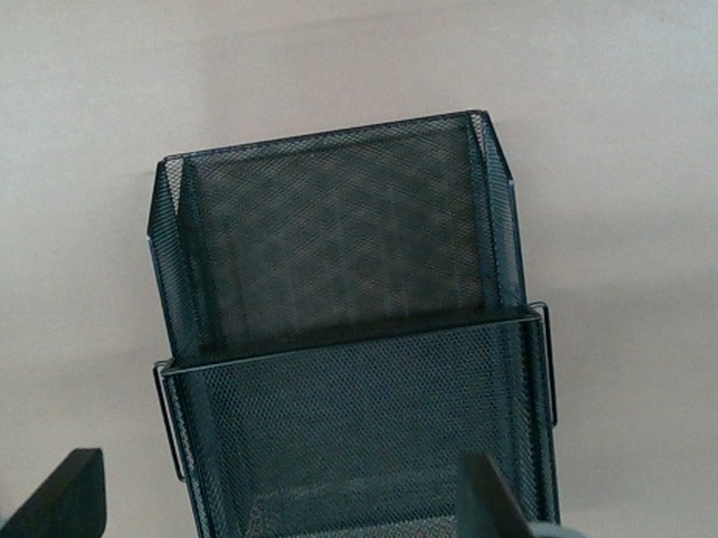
Q1. Give the depth of the spot at pixel x=580, y=154 relative to the camera. Use m. Reply in plain English.
A1. I'd say 0.518 m.

Q2. What distance is the spot at pixel x=438, y=149 from the camera at? Use m. Reply in plain English.
A2. Around 0.508 m.

Q3. Distance between the spot at pixel x=272, y=448 and the spot at pixel x=593, y=20 please
Use m. Reply in plain English.
A3. They're about 0.463 m apart.

Q4. In this picture, how far from the camera is the spot at pixel x=259, y=498? Use m. Reply in plain English.
A4. That's 0.559 m.

Q5. Looking at this photo, what's the depth of the spot at pixel x=593, y=20? Use m. Reply in plain English.
A5. 0.495 m.

Q6. Distance of the spot at pixel x=259, y=498 relative to the spot at pixel x=261, y=30? Use m. Reply in plain English.
A6. I get 0.417 m.

Q7. What is the depth value of the spot at pixel x=272, y=448? Use m. Reply in plain English.
A7. Depth: 0.552 m.

